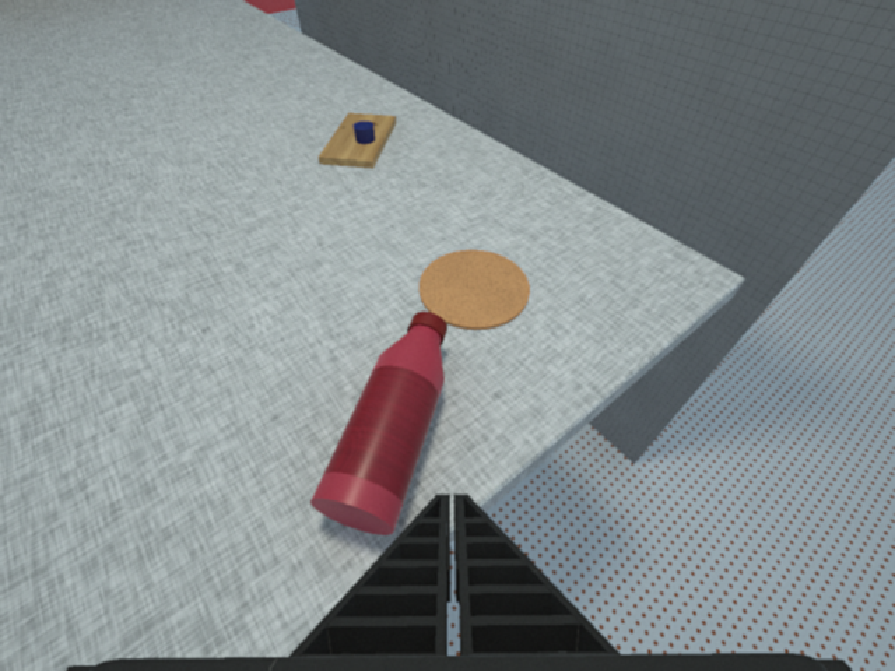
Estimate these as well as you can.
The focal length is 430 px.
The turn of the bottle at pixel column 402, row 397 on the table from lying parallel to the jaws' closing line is 74 degrees.
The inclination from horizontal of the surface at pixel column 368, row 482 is 19 degrees.
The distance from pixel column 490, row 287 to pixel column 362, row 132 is 300 mm.
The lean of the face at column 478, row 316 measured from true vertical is 90 degrees.
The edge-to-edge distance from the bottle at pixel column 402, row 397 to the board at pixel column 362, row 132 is 286 mm.
